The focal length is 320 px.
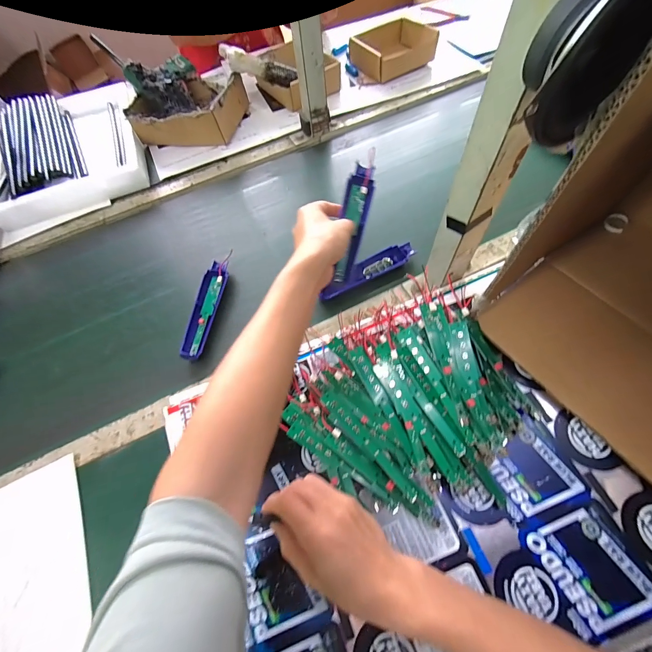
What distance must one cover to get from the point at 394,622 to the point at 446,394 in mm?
205

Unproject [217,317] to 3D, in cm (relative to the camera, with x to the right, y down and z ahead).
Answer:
(-16.8, -1.2, 48.5)

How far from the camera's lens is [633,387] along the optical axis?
0.410m

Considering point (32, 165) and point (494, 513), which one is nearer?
point (494, 513)

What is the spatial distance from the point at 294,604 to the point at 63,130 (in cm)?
98.1

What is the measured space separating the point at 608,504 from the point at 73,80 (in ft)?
8.369

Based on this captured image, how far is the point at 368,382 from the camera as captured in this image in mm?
357

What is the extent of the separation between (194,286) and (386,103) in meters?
0.607

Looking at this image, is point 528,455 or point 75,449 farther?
point 75,449

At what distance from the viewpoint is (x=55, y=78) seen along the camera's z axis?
1539 mm

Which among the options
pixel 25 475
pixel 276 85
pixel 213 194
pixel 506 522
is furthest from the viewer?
pixel 276 85

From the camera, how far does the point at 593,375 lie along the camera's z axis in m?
0.437

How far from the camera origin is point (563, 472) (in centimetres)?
34.0

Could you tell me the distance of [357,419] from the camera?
360mm

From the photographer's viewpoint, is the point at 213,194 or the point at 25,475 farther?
the point at 213,194

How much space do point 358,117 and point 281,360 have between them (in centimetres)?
67.7

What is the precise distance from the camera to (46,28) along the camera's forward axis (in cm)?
148.2

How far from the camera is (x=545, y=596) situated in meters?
0.294

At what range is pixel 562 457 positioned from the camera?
0.347 metres

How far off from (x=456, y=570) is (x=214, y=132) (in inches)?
31.93

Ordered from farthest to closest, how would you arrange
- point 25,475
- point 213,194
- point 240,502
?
point 213,194, point 25,475, point 240,502

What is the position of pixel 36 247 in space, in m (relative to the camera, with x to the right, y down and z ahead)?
(-0.549, -0.150, 0.598)

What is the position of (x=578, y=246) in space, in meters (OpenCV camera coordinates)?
(0.408, -0.129, 0.508)
